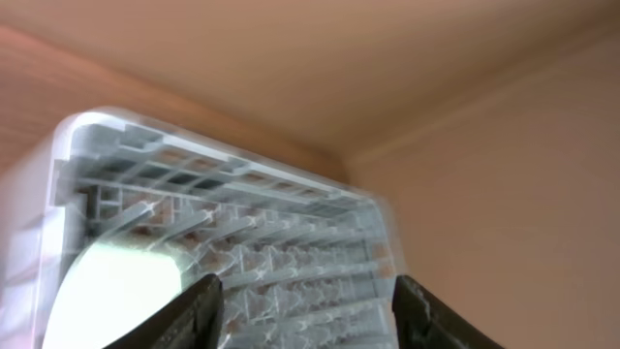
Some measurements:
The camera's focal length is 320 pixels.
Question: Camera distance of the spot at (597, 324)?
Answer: Around 44.8 cm.

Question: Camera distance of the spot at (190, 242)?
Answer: Around 32.4 cm.

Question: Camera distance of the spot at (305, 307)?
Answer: Around 41.7 cm.

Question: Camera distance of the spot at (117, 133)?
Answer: Around 22.4 cm.

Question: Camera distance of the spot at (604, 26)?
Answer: Around 48.6 cm.

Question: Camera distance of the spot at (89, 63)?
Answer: Around 32.7 cm.

